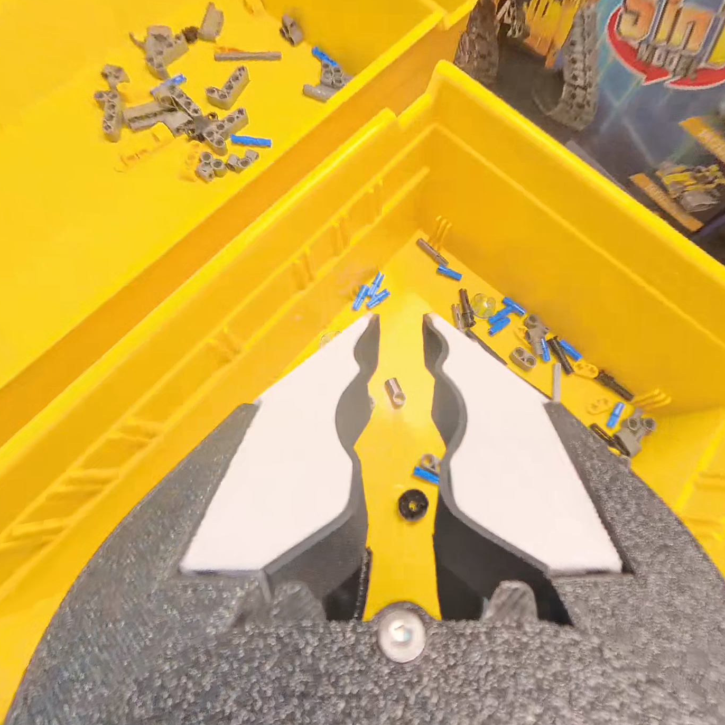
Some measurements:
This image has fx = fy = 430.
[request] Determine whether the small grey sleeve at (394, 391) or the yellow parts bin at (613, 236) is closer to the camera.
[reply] The yellow parts bin is closest.
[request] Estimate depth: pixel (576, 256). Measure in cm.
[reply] It's 19.1 centimetres away.
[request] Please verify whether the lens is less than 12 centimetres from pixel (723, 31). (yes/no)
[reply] No
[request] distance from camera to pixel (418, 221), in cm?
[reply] The depth is 25.6 centimetres.
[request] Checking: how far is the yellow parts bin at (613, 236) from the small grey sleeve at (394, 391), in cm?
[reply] That's roughly 12.8 centimetres.
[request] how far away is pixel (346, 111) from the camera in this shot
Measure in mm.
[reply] I'd estimate 176 millimetres.
